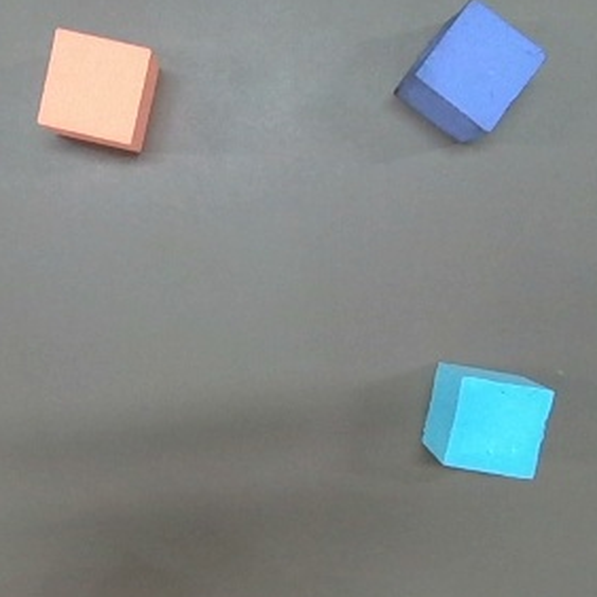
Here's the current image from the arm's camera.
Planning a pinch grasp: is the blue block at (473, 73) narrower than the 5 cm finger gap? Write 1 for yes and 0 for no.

0

